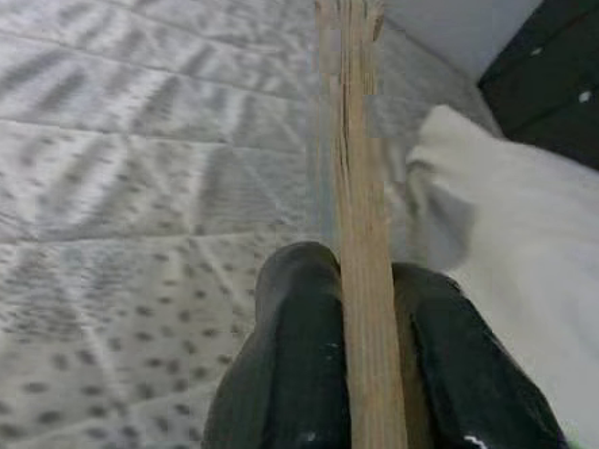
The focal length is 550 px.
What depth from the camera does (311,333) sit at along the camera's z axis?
63 mm

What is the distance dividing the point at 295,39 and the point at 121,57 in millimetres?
381

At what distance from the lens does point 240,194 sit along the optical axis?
429 mm

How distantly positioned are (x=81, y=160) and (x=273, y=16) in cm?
55.6

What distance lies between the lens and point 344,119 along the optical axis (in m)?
0.109

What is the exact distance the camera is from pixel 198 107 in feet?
1.615

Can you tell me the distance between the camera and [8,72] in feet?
1.249

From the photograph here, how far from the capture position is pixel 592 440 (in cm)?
23.3

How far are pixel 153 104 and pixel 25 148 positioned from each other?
13.7 centimetres

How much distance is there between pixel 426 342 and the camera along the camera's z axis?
0.210 ft

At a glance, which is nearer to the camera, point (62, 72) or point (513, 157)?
point (62, 72)

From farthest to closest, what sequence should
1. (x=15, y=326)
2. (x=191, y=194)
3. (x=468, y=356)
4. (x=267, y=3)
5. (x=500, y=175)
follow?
1. (x=267, y=3)
2. (x=500, y=175)
3. (x=191, y=194)
4. (x=15, y=326)
5. (x=468, y=356)

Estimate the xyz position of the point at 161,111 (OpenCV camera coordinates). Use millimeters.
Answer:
(-111, -91, 452)

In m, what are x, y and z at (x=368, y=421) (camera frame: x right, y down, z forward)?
(0.008, 0.023, 0.063)

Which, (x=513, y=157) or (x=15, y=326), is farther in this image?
(x=513, y=157)

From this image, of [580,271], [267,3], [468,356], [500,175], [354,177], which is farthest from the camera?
[267,3]

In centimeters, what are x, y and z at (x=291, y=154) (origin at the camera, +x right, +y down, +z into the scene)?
(-0.7, -6.6, 52.9)

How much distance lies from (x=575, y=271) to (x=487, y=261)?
0.186 feet

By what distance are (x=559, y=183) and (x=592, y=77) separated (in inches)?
23.98

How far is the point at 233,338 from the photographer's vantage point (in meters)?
0.314

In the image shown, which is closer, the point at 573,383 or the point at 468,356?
the point at 468,356

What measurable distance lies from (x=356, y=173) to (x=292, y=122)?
50.1cm

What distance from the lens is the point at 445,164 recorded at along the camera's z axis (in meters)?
0.535
